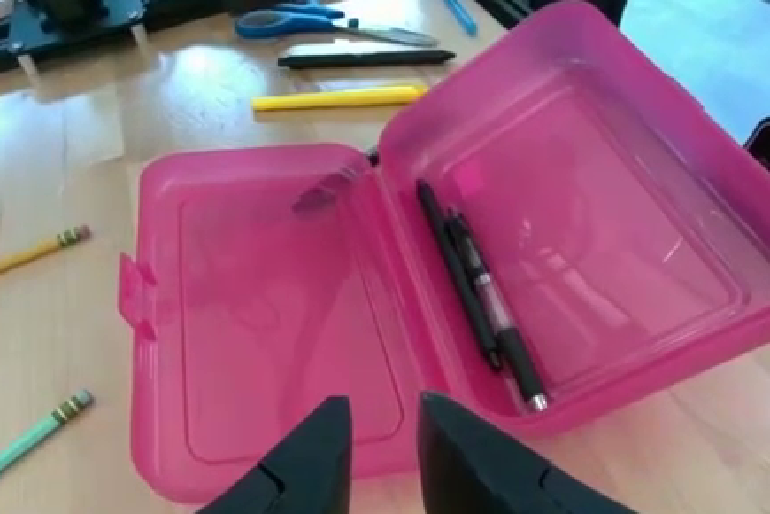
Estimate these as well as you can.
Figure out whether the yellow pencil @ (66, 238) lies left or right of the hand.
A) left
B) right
A
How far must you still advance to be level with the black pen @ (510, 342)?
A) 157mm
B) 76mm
A
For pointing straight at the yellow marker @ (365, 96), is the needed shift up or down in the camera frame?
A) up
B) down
A
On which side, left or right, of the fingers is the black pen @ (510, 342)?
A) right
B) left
A
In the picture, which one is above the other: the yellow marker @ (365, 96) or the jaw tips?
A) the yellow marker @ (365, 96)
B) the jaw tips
A
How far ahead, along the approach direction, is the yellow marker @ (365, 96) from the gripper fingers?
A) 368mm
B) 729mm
A
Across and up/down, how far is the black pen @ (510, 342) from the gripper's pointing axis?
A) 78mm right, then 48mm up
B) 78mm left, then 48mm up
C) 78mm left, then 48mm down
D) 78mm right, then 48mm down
D
